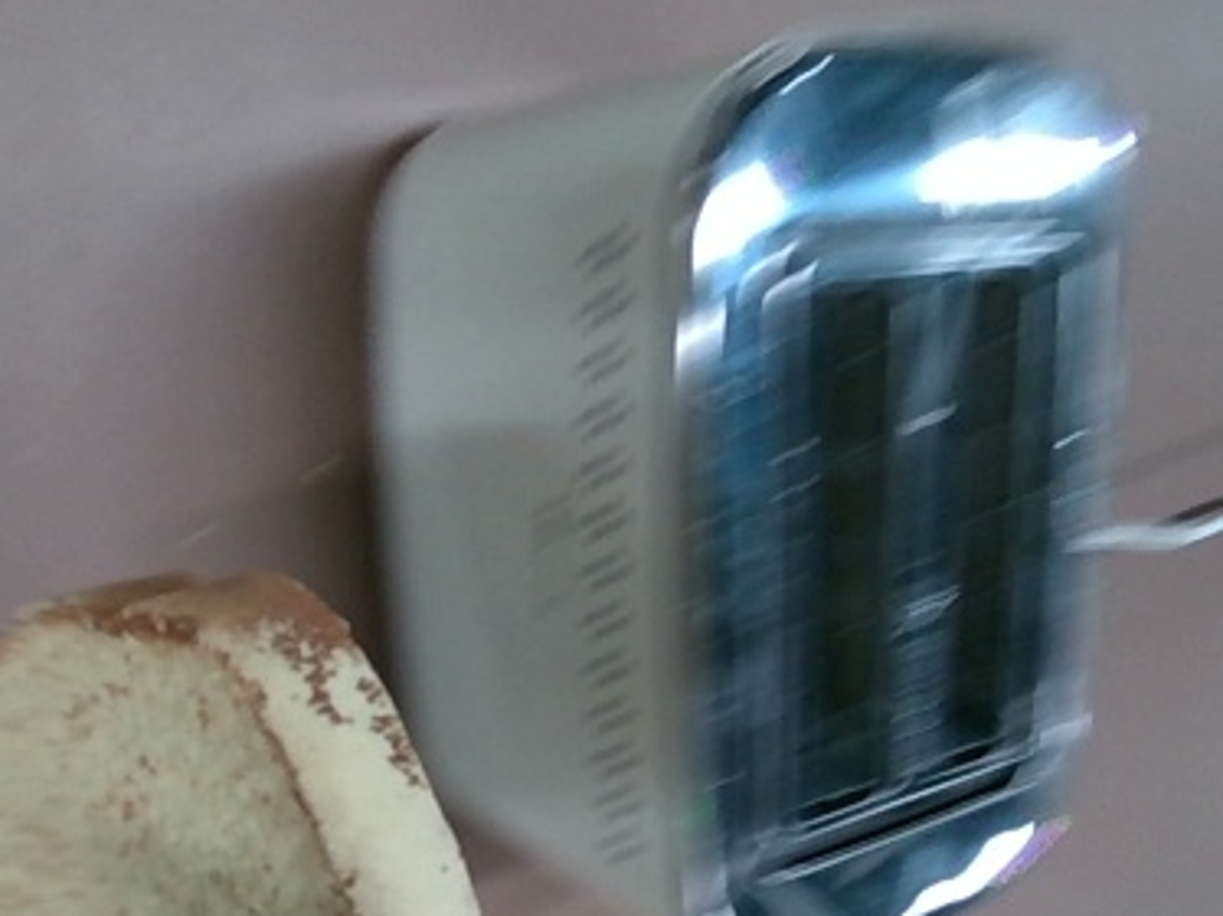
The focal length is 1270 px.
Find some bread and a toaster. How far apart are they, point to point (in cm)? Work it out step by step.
Bread: at (197, 858), depth ~ 16.9 cm
Toaster: at (743, 341), depth ~ 28.9 cm
Gap in the image plane ~ 13.9 cm
Depth gap = 28.9 - 16.9 = 12.0 cm
Distance = sqrt(gap in the image plane**2 + depth gap**2) = sqrt(13.9**2 + 12.0**2) = 18.4 cm
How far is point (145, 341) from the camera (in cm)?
39.6
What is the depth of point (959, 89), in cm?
30.4
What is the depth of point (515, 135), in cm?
34.8
